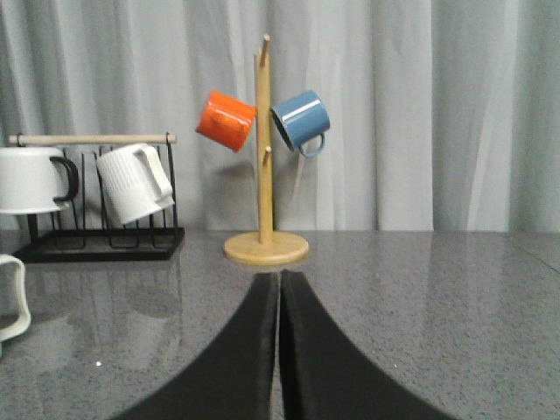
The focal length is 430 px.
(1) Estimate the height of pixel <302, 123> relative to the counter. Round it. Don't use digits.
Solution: twenty centimetres
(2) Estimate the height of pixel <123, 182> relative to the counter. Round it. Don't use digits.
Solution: twelve centimetres
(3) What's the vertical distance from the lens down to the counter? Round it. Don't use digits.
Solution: twenty-two centimetres
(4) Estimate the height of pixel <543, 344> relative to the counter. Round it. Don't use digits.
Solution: zero centimetres
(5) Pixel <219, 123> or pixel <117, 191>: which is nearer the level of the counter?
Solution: pixel <117, 191>
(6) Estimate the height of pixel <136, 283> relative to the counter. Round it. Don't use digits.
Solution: zero centimetres
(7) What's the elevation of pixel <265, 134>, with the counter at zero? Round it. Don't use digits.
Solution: eighteen centimetres
